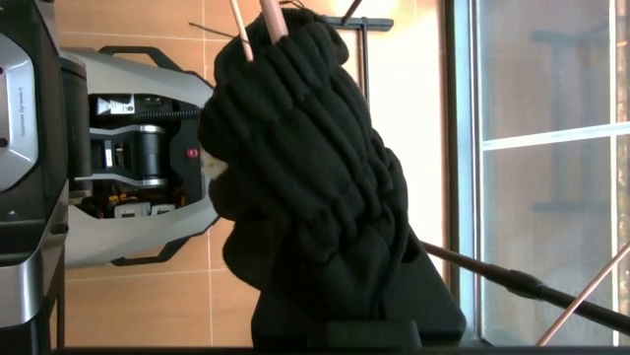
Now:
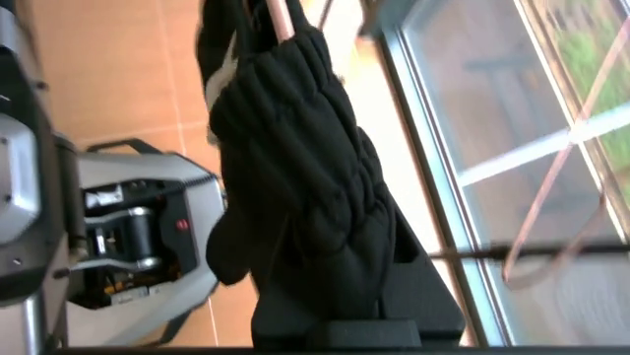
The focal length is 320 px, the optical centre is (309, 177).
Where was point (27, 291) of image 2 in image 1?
[21, 249]
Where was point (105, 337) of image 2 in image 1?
[103, 247]
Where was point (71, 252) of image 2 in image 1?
[73, 195]
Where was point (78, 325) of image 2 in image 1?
[78, 230]
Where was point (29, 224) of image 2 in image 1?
[25, 171]
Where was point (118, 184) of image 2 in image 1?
[132, 96]
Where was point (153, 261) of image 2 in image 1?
[158, 182]
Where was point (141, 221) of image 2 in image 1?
[151, 139]
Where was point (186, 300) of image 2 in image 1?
[186, 227]
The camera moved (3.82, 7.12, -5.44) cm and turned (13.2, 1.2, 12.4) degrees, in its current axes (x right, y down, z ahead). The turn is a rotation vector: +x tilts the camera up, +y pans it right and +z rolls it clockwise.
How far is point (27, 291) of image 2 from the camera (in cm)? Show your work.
Same point in image 1: (21, 249)
Lens distortion: small
Without the rotation = (21, 249) rotated by (-13.2, -1.2, -12.4) degrees = (9, 406)
Shift in y = 406 - 291 = 115 px
Pixels from centre = 406 - 177 = 229 px
Depth = (focal length · move down - pixels from centre · move ahead) / shift = (320 · 7.12 - 229 · (-5.44)) / 115 = (2278.4 - (-1245.76)) / 115 = 3524.16 / 115 = 30.6 cm
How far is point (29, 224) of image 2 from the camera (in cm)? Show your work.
Same point in image 1: (25, 171)
Lens distortion: small
Without the rotation = (25, 171) rotated by (-13.2, -1.2, -12.4) degrees = (13, 313)
Shift in y = 313 - 224 = 89 px
Pixels from centre = 313 - 177 = 136 px
Depth = (focal length · move down - pixels from centre · move ahead) / shift = (320 · 7.12 - 136 · (-5.44)) / 89 = (2278.4 - (-739.84)) / 89 = 3018.24 / 89 = 33.9 cm
